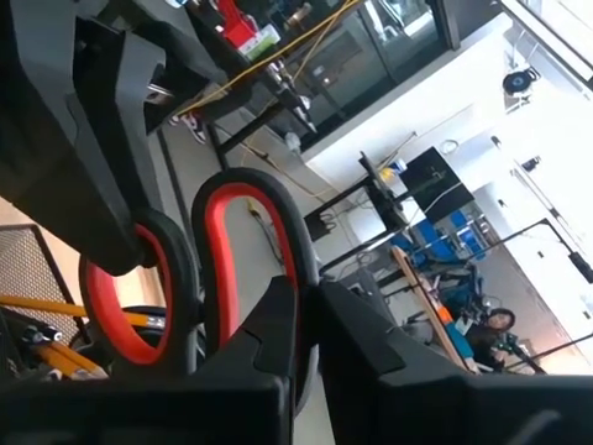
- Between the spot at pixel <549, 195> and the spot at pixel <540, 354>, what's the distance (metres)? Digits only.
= 1.69
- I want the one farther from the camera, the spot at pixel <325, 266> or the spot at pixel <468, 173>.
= spot at pixel <468, 173>
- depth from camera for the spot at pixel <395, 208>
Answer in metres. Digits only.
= 2.96
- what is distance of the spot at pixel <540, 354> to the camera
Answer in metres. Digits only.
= 3.24
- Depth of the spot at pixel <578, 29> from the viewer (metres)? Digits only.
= 3.74
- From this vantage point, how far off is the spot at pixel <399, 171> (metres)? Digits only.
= 3.19
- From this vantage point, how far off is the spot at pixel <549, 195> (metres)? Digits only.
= 4.14
